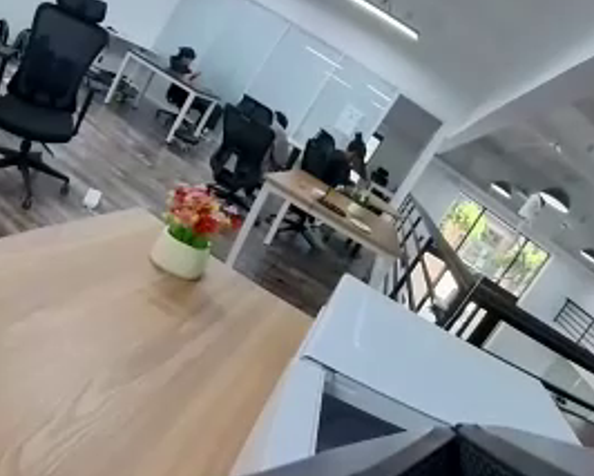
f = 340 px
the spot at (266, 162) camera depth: 10.1 ft
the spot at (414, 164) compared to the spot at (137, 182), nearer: The spot at (137, 182)
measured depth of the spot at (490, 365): 1.5 ft
